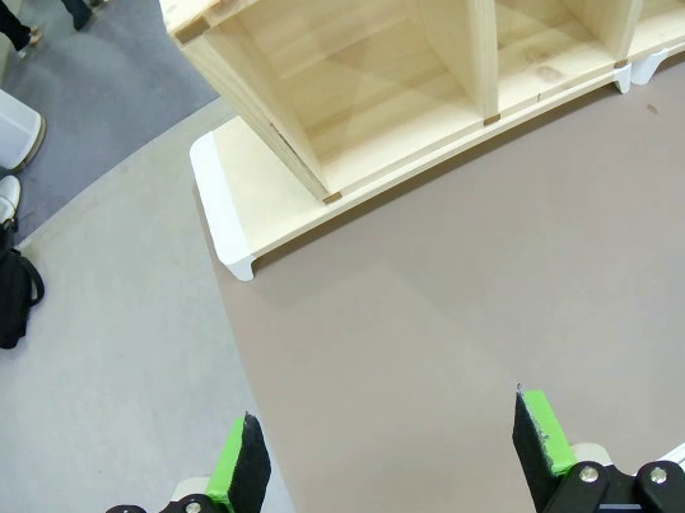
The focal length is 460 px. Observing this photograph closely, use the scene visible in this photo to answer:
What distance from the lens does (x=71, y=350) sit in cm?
160.1

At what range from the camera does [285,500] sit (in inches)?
46.00

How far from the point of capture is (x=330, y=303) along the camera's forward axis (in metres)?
0.52

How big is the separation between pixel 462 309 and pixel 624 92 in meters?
0.35

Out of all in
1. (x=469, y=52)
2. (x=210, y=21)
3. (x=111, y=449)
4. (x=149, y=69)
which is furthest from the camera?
(x=149, y=69)

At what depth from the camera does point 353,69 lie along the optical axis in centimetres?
51.9

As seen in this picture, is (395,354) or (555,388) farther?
(395,354)

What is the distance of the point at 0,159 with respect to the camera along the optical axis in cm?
202.0

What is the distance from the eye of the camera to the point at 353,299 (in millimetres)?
518

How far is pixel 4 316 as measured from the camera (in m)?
1.68

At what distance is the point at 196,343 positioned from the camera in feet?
4.72

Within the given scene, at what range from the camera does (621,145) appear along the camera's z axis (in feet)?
1.55

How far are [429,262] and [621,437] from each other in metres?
0.29

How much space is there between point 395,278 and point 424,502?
0.25 metres

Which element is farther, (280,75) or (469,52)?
(280,75)

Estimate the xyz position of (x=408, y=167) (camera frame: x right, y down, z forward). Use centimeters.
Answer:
(6.9, -9.4, 47.6)

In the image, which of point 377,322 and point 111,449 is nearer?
point 377,322

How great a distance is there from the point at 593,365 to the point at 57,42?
3.30 meters

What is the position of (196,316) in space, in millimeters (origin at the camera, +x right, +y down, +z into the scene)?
(-482, 194, 1466)

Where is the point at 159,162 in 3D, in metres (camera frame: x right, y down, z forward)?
(-0.726, -0.382, 1.722)

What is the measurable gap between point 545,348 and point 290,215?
309mm

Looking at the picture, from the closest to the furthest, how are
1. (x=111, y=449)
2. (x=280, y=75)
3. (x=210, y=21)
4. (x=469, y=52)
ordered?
(x=210, y=21) < (x=469, y=52) < (x=280, y=75) < (x=111, y=449)

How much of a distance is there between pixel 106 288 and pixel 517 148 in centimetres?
160.1
